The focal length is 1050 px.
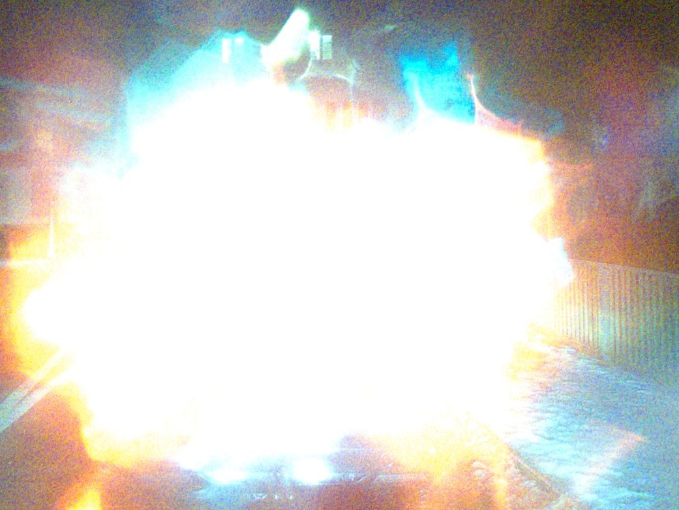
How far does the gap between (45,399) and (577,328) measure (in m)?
5.79

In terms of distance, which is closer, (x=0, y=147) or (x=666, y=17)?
(x=666, y=17)

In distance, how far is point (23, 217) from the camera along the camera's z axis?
160 feet

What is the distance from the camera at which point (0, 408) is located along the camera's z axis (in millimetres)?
8285

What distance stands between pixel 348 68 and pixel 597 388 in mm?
41141

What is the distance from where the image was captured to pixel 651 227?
16.1 metres

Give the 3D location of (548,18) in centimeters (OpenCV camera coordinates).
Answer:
(245, -266, 1257)

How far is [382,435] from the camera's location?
476 cm

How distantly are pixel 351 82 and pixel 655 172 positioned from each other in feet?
55.7

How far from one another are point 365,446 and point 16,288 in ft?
154

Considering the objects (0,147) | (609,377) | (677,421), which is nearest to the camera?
(677,421)

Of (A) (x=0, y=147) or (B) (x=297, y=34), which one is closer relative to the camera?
(B) (x=297, y=34)

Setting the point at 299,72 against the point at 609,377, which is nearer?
the point at 609,377

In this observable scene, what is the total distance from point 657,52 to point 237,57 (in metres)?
35.3

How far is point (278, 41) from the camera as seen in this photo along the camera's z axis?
161 feet

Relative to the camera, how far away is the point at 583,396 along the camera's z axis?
8512mm

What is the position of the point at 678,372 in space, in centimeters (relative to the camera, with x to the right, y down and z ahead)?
(278, 91, 896)

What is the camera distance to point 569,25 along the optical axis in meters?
12.7

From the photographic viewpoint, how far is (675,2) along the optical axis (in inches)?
614

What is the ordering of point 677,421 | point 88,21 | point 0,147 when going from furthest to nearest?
point 88,21, point 0,147, point 677,421

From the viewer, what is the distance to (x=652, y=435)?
714cm

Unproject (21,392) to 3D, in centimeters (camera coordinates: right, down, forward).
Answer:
(-277, 114, 903)

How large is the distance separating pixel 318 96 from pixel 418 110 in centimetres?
2254
